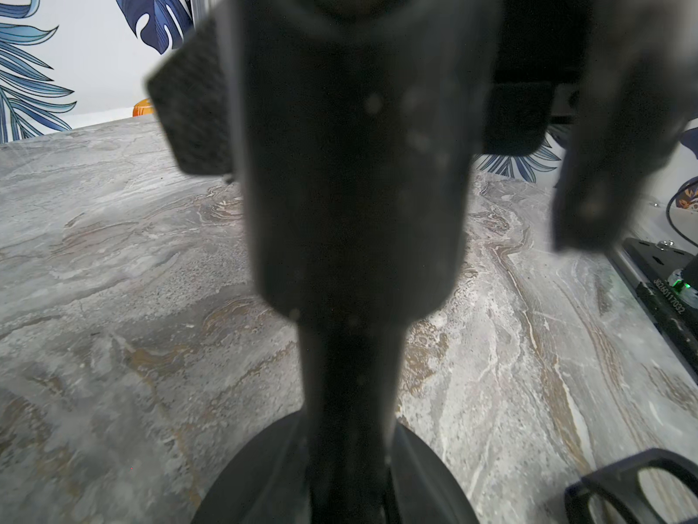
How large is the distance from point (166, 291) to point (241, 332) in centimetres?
6.6

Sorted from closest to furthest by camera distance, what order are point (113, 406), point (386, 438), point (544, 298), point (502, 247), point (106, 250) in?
point (386, 438) → point (113, 406) → point (106, 250) → point (544, 298) → point (502, 247)

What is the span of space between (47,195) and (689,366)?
55.9 centimetres

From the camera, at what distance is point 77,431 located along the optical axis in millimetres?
137

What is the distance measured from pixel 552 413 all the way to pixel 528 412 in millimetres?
16

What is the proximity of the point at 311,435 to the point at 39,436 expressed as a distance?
0.150 meters

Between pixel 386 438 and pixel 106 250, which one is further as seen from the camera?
pixel 106 250

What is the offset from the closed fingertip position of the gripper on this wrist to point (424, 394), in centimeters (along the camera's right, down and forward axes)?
(4.4, 2.6, 7.7)

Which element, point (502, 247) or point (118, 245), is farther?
point (502, 247)

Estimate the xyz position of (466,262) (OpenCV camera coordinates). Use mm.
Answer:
(116, -1, 288)

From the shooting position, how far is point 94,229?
0.247 m

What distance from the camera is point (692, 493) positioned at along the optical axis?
15.4 cm

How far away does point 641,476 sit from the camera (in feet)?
0.517

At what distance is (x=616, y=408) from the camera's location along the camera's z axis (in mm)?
186

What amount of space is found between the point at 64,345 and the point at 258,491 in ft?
0.571

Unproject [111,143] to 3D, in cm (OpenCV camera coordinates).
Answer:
(-31.9, -15.0, 38.8)

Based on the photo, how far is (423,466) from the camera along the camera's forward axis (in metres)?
0.068

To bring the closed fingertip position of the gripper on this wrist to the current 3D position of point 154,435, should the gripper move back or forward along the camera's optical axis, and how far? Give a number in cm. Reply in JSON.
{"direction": "forward", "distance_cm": 4.3}

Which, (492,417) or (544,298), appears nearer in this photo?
(492,417)

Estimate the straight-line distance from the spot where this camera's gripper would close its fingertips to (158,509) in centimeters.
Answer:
9.2

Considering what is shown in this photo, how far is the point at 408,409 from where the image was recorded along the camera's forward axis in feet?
0.547

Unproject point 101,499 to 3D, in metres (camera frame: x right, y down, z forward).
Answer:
(-0.098, 0.088, 0.121)

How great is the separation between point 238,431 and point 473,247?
0.871 ft

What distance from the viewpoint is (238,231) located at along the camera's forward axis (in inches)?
10.78

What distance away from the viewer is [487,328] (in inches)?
8.78

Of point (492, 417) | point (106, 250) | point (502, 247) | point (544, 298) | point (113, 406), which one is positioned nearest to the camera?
point (113, 406)

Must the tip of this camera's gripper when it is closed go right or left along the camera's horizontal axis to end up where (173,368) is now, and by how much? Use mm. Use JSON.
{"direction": "left", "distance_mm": 98}
